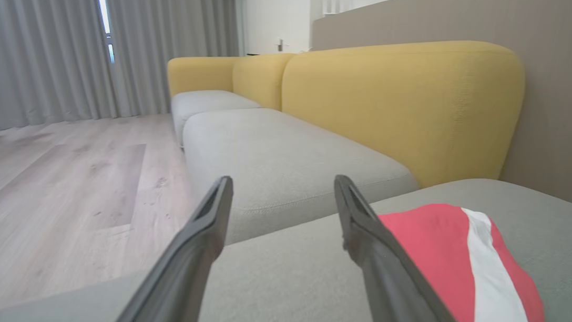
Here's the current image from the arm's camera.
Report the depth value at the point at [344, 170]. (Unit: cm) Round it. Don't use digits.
sixty-seven centimetres
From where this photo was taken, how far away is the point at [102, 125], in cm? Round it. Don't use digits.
two hundred sixty-two centimetres
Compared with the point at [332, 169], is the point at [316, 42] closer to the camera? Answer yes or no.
no
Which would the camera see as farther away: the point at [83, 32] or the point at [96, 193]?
the point at [83, 32]
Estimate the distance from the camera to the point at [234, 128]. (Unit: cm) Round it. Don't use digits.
one hundred three centimetres
